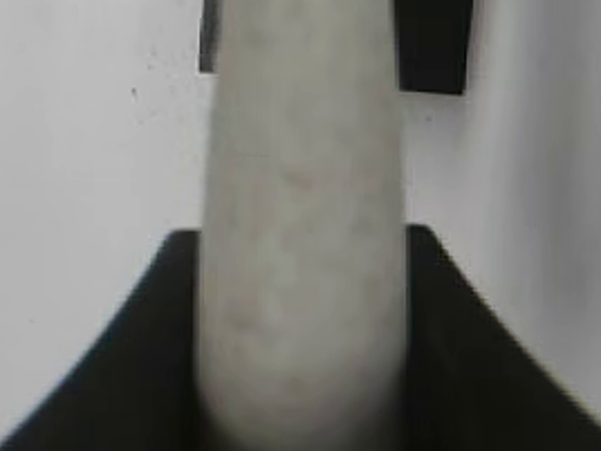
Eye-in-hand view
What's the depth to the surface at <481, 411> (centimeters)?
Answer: 8.4 centimeters
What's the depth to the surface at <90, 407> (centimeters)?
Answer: 8.5 centimeters
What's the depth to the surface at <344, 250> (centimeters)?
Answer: 8.5 centimeters
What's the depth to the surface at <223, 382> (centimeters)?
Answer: 8.7 centimeters
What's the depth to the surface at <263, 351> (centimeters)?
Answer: 8.5 centimeters
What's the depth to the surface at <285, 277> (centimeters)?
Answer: 8.4 centimeters
